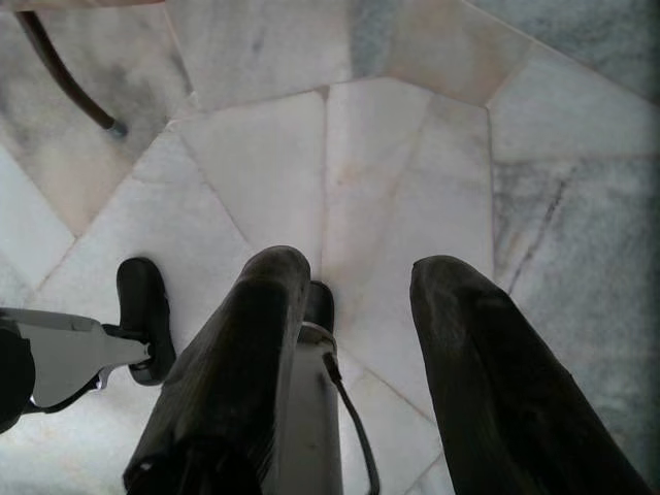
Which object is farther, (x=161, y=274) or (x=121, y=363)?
(x=161, y=274)

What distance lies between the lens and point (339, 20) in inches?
24.26

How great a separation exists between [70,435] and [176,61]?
62.7 centimetres

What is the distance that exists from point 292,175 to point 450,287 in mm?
576

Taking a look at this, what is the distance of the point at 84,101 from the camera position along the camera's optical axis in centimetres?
58.1

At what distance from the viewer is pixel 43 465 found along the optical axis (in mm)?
696

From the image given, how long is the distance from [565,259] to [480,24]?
0.375 meters

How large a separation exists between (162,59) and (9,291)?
1.487 ft

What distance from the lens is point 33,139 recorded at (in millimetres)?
648

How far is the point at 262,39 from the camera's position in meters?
0.622

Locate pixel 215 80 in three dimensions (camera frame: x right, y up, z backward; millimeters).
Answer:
(-174, 246, -630)

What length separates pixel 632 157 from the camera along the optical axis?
2.006 feet

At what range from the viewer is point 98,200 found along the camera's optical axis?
660 mm

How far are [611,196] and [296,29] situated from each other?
533 mm

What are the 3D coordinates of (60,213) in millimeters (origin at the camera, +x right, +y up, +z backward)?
(-434, 47, -668)

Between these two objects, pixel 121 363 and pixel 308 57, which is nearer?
pixel 121 363

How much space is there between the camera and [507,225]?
0.635 metres

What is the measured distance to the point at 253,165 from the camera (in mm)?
637

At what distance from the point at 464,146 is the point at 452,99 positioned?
0.239ft

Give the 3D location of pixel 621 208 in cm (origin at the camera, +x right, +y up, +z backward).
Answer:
(43.8, 5.2, -62.1)
